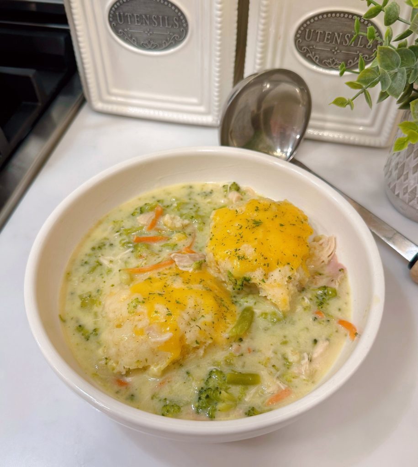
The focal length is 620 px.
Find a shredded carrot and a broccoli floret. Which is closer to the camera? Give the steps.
Shredded carrot: pixel (150, 267), depth: about 38.2 cm
Broccoli floret: pixel (214, 395), depth: about 32.7 cm
Depths: 32.7 < 38.2
Closer to the camera: broccoli floret
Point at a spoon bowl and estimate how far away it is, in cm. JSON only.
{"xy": [267, 113], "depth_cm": 46.5}
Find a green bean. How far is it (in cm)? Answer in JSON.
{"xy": [242, 322], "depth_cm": 35.4}
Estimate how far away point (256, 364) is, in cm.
34.2
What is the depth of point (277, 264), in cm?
36.1
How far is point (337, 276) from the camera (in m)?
0.384
